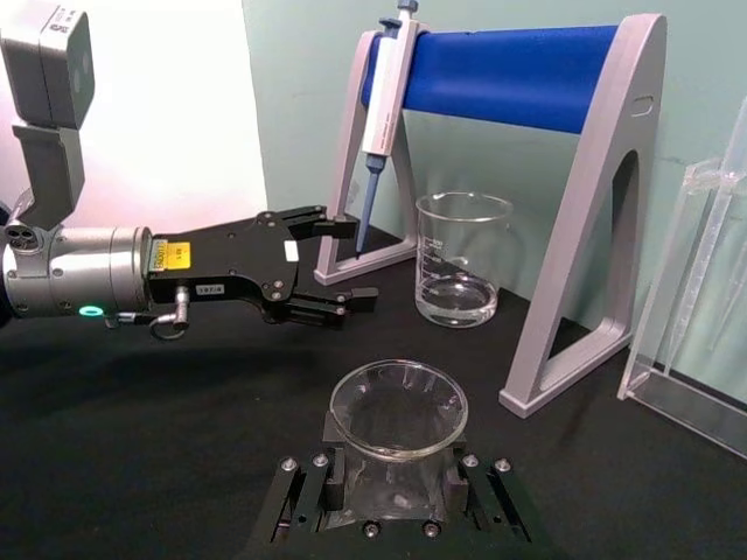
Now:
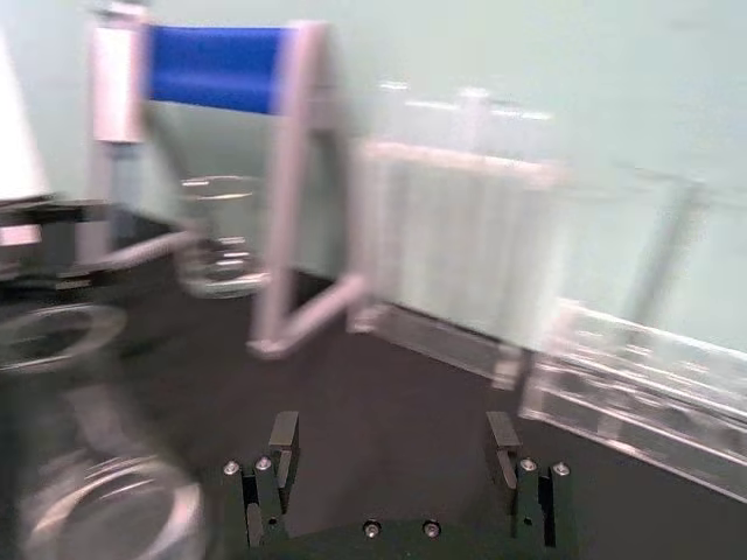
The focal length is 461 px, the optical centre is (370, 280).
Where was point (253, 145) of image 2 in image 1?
[502, 162]
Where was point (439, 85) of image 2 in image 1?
out of view
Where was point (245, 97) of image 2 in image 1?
[536, 110]
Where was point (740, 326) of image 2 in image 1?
out of view
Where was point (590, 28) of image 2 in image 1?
out of view
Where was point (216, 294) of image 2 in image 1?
[448, 322]
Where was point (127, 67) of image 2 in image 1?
[398, 77]
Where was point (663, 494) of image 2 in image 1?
out of view
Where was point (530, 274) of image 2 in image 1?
out of view
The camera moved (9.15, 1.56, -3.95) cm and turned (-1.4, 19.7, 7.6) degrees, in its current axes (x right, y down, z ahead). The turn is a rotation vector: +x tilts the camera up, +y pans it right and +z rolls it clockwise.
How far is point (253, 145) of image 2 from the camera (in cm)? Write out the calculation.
In image 1: (502, 162)
Lens distortion: small
Without the rotation = (502, 162) rotated by (1.4, -19.7, -7.6) degrees = (324, 148)
Disparity in x = 324 − 253 = 71 px
Pixels from centre = 324 − 370 = -46 px
Depth = (focal length × move right − pixels from centre × move ahead) ÷ disparity = (461 × 9.15 − (-46) × (-3.95)) ÷ 71 = (4218.15 − 181.7) ÷ 71 = 4036.45 ÷ 71 = 56.9 cm
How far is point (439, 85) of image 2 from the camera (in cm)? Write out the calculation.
In image 1: out of view, so can't triangulate
Depth ≈ 40.1 cm
